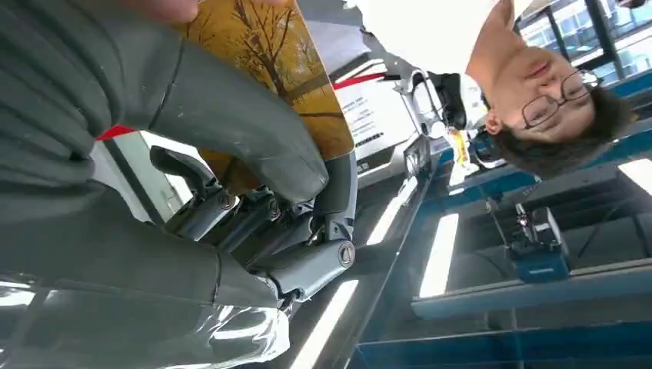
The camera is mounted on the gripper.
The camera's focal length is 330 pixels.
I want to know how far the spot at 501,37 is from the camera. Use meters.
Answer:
0.643 m
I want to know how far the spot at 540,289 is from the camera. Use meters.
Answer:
2.054 m
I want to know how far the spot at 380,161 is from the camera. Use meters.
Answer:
5.865 m
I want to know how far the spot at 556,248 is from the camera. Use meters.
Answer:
1.880 m
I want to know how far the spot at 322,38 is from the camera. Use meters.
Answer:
3.976 m
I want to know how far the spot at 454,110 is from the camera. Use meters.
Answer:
1.772 m
